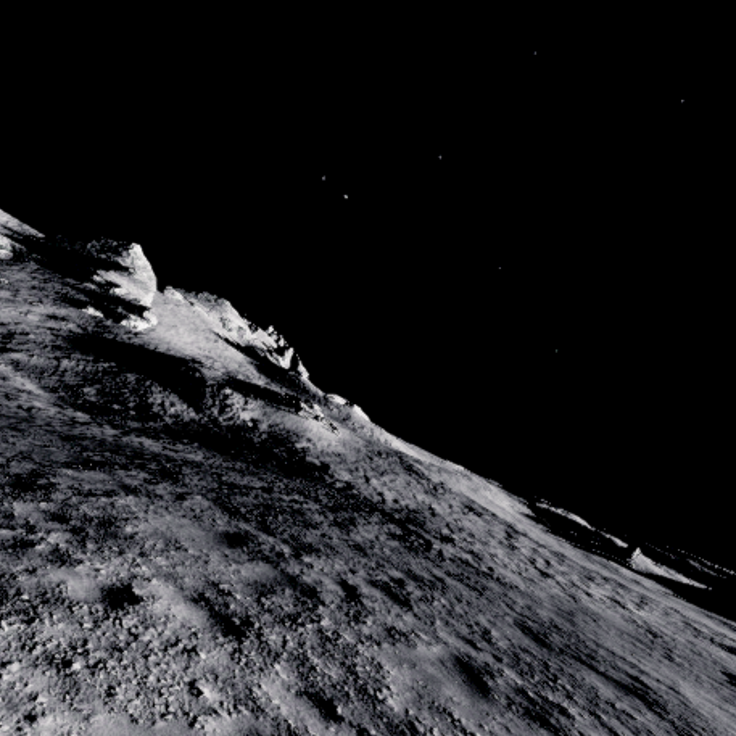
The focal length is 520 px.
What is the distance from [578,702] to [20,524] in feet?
23.5

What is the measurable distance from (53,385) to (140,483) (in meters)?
20.6

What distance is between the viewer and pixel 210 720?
3104 mm

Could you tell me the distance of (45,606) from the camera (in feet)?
12.2

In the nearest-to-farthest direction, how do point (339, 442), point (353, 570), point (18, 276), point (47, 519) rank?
point (47, 519) < point (353, 570) < point (339, 442) < point (18, 276)

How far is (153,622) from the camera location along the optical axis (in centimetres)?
421

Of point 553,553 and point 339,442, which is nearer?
point 553,553

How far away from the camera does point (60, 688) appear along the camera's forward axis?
2810mm

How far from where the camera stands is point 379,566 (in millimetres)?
10232

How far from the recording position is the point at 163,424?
89.1 feet

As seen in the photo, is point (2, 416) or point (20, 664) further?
point (2, 416)

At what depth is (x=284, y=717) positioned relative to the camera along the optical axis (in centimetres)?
353

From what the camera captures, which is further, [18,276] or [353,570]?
[18,276]

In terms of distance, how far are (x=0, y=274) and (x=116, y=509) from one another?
56.7 m

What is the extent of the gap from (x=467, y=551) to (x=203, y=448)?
12.5 metres

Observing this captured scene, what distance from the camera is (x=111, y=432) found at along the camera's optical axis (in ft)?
58.2

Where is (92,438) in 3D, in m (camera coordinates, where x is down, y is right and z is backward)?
(2.00, -7.49, -13.98)

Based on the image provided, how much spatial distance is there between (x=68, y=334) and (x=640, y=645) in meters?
43.8

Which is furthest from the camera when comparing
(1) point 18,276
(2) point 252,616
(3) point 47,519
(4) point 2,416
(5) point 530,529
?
(1) point 18,276

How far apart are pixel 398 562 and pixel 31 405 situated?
45.9 ft

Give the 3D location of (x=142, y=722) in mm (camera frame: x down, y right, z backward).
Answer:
(2022, -1278, -2809)

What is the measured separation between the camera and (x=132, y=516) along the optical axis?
7.45 m

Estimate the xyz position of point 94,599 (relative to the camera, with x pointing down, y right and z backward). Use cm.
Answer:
(194, -227, -417)
